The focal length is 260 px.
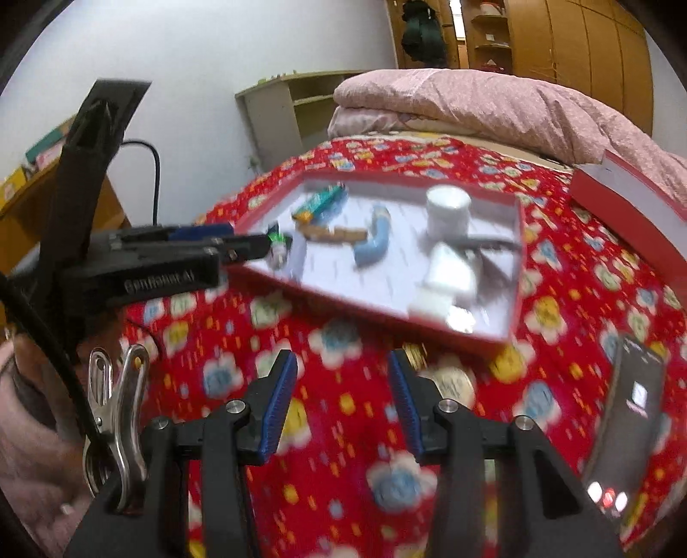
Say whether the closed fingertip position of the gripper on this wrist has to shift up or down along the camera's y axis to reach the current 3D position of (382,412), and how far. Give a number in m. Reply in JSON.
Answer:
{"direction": "down", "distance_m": 0.044}

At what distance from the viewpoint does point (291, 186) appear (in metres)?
0.34

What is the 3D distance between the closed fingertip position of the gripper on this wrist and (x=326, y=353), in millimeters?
68

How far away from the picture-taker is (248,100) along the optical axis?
46.69 inches

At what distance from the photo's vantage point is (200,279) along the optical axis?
11.2 cm

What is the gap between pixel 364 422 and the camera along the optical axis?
156 millimetres

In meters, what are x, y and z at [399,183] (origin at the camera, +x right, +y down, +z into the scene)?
(0.064, -0.123, 0.286)

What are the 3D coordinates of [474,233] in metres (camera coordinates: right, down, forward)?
(0.130, -0.055, 0.238)

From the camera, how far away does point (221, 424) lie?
0.217ft

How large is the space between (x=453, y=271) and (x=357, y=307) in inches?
3.11

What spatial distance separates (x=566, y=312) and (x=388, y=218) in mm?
191

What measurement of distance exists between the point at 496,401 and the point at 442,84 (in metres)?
0.84

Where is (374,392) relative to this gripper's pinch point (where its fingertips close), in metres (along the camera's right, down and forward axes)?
(0.019, 0.033, 0.039)

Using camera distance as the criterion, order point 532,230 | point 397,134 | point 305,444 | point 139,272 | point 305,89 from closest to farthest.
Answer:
point 139,272 < point 305,444 < point 532,230 < point 397,134 < point 305,89

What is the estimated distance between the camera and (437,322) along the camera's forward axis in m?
0.15

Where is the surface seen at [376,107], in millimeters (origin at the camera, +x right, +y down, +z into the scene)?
(103, -575, 688)

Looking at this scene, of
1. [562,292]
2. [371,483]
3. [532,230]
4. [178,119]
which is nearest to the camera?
[371,483]

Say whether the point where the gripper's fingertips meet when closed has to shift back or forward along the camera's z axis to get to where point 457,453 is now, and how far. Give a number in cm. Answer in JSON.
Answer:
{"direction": "back", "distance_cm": 7.3}

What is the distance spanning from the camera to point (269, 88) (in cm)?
107.4

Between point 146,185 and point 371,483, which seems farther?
point 146,185

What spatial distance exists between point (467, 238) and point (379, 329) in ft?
0.33

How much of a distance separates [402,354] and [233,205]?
1.264 ft

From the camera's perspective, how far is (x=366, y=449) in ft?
0.47

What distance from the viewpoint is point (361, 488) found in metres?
0.13

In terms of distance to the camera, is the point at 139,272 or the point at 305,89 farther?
the point at 305,89

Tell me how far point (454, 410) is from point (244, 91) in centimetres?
168.3

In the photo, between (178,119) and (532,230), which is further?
(178,119)
